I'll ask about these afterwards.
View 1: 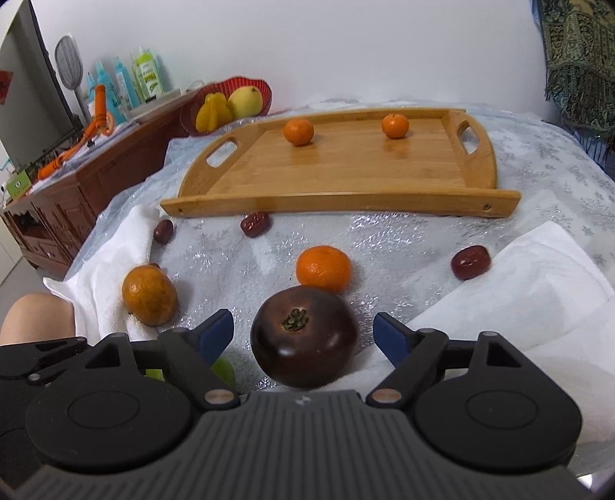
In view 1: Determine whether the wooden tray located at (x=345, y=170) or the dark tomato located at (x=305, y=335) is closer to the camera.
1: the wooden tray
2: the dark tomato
2: the dark tomato
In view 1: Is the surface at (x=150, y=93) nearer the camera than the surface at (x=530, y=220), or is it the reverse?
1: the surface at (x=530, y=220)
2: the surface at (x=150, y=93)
1: the surface at (x=530, y=220)
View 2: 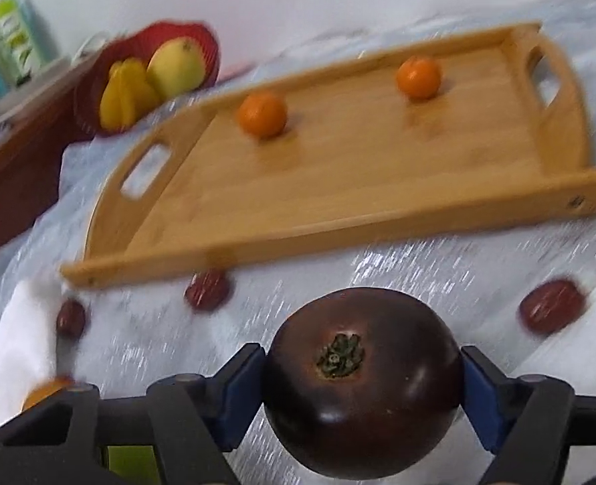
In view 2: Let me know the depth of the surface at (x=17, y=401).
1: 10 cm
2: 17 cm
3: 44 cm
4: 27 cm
4: 27 cm
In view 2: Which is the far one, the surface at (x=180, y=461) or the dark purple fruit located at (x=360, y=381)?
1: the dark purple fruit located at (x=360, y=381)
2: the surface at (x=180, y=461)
1: the dark purple fruit located at (x=360, y=381)
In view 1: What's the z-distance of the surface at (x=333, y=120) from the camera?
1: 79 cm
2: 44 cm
2: 44 cm
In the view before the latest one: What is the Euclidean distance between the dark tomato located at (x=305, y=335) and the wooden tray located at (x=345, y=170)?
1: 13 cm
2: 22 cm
2: 22 cm
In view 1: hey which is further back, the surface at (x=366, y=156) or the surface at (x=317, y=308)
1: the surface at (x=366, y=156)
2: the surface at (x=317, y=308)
1: the surface at (x=366, y=156)
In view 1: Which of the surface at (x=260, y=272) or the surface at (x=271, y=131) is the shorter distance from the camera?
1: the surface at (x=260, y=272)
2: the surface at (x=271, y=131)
1: the surface at (x=260, y=272)
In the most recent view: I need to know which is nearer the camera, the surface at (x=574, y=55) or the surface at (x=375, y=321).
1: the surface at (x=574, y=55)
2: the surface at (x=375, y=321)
2: the surface at (x=375, y=321)
